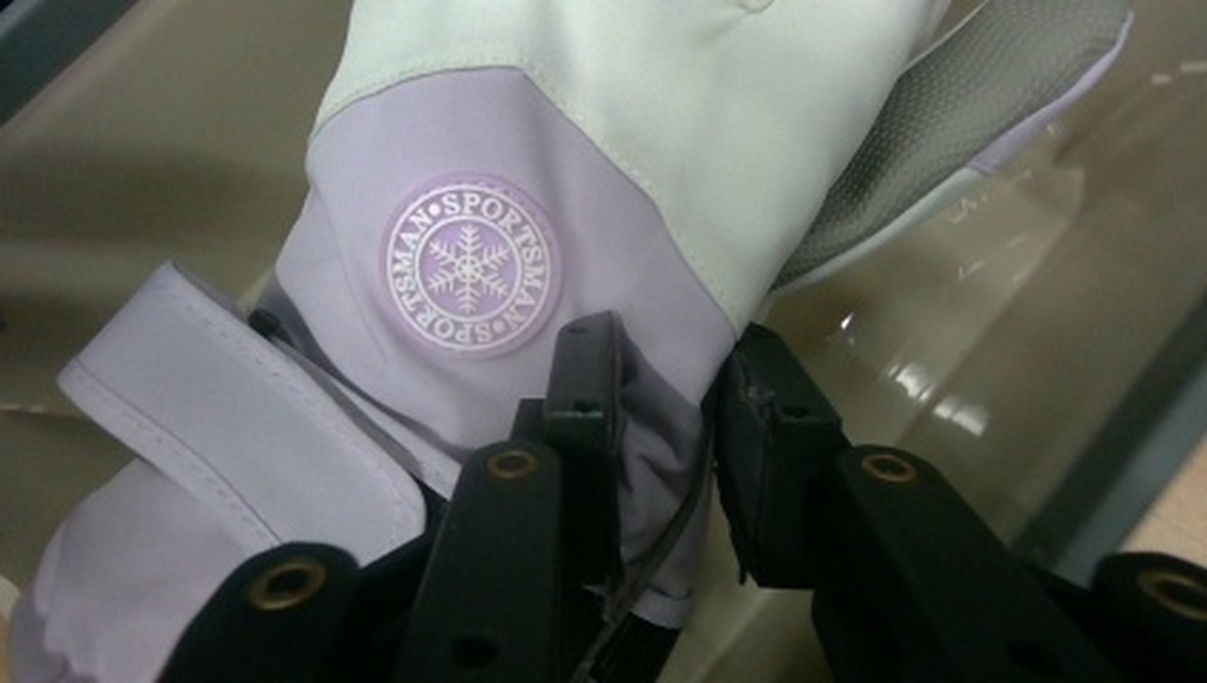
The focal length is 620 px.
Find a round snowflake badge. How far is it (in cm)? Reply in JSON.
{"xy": [471, 266], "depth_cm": 8.6}
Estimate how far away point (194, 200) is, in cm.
16.2
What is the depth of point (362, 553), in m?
0.08
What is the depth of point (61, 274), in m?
0.14
